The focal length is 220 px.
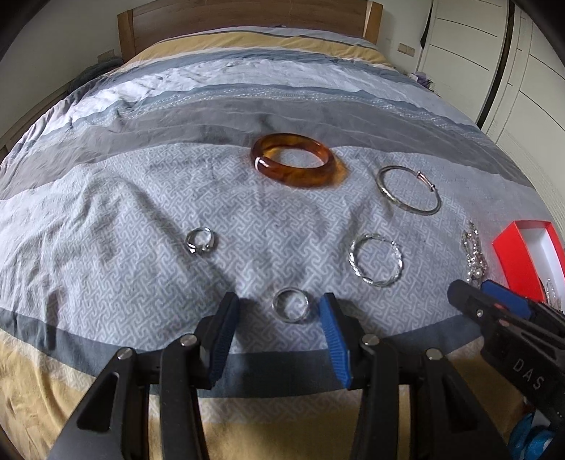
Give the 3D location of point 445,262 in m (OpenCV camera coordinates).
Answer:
(0.126, 0.023, 0.136)

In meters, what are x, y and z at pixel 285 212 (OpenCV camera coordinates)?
(0.002, -0.012, 0.152)

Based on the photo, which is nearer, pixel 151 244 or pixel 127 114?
pixel 151 244

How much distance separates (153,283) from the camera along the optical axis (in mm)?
109

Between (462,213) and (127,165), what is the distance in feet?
1.097

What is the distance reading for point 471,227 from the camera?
158 mm

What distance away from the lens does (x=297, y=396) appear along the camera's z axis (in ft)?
0.272

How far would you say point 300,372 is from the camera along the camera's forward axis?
0.298 feet

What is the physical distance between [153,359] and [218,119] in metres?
0.249

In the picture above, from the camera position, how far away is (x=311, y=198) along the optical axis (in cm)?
16.4

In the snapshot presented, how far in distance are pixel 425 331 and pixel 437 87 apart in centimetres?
193.6

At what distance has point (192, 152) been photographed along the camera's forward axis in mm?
184

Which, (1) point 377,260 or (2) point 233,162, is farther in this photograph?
(2) point 233,162

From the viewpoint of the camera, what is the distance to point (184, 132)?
207 mm

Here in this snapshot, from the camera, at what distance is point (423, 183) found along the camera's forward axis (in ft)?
0.629

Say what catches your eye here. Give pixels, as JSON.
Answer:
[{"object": "bedspread", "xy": [48, 386]}, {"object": "wooden headboard", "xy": [244, 13]}, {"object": "small silver ring", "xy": [291, 304]}, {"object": "thin silver bangle", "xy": [408, 194]}, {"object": "amber bangle", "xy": [294, 164]}, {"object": "twisted silver bangle", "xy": [375, 264]}]

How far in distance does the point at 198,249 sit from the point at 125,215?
0.236 feet

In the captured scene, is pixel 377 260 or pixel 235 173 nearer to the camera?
pixel 377 260
